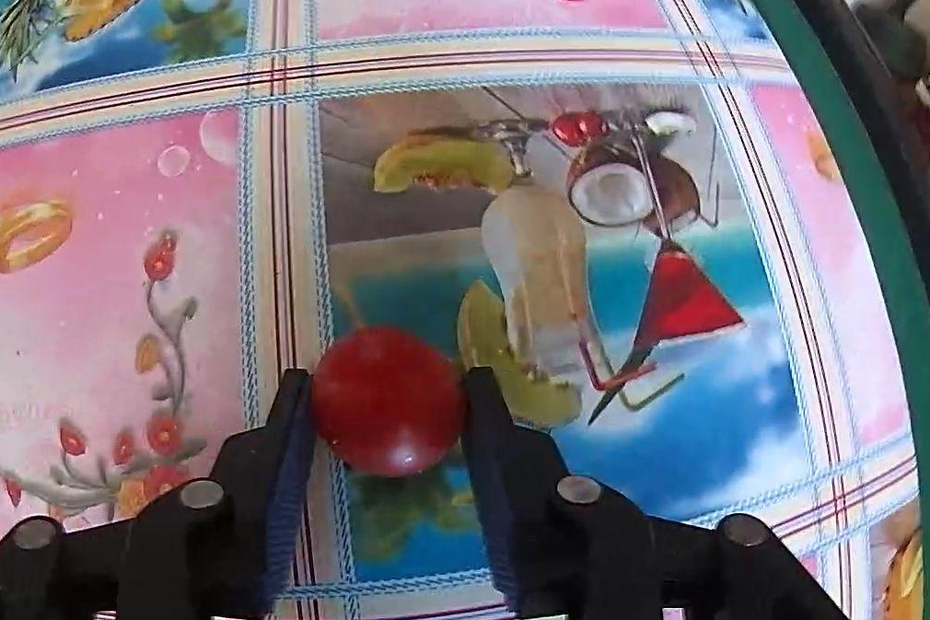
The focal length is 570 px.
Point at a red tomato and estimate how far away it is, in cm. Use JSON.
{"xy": [387, 394], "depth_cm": 10.5}
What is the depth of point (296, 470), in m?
0.10
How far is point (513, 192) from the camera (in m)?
0.15
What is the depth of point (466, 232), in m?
0.14
